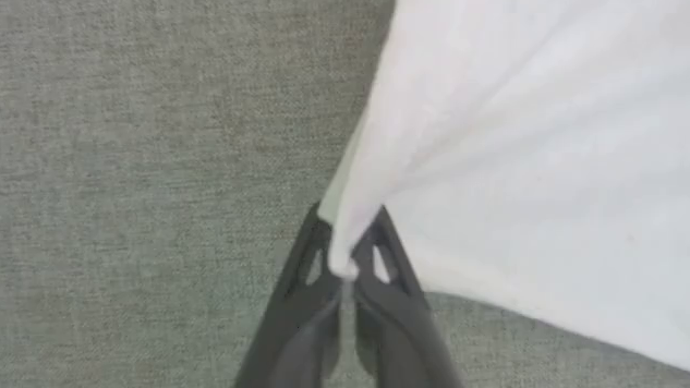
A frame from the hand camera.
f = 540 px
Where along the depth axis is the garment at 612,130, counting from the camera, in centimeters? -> I'd estimate 13.8 cm.
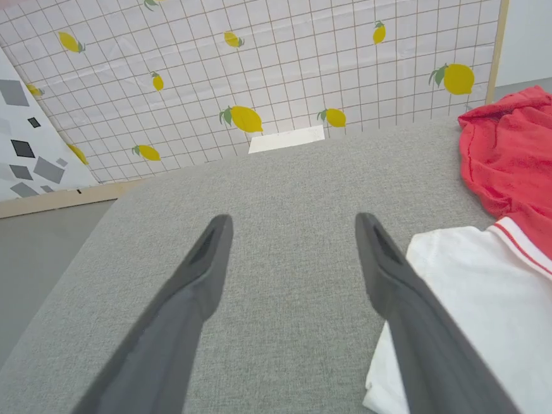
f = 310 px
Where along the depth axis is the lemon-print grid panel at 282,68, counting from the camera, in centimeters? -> I'd estimate 80.1 cm.
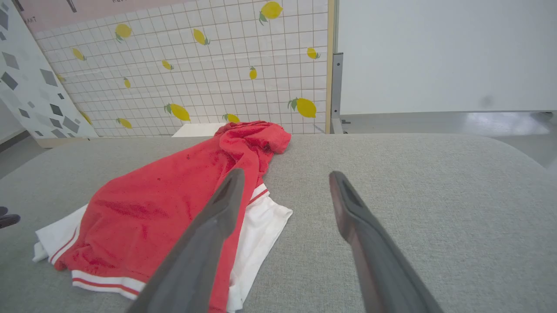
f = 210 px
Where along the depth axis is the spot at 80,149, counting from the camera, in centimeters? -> I'd estimate 48.3 cm.
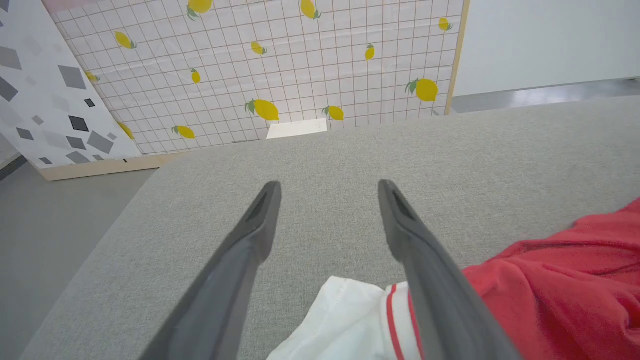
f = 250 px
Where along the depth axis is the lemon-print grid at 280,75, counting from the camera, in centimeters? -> I'd estimate 83.0 cm.
